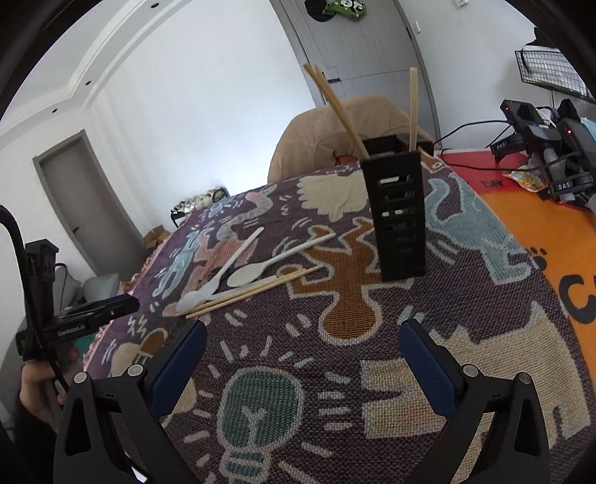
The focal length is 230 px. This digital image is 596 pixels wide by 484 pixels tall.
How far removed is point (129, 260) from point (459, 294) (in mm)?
3077

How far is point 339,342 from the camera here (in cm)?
18.4

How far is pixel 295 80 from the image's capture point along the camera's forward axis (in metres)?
1.321

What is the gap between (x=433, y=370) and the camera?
7.0 cm

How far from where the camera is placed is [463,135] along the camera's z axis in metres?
0.964

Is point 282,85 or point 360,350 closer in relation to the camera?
point 360,350

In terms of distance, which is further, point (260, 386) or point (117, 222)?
point (117, 222)

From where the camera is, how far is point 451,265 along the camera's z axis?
19.7 centimetres

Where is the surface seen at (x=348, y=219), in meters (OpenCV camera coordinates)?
(0.069, -0.054, 0.329)

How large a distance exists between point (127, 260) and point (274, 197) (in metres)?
2.696

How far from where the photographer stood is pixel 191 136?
1.705m

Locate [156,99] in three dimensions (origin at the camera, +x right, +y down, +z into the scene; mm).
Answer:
(-1360, -1468, 1449)

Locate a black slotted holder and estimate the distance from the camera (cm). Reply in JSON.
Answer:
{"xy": [399, 212], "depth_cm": 17.0}

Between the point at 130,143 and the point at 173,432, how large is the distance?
9.066ft

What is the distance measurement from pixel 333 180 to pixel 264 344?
1.239 ft

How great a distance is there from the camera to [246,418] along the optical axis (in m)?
0.150

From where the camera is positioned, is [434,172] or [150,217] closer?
[434,172]

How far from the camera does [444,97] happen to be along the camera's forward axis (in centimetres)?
100.9
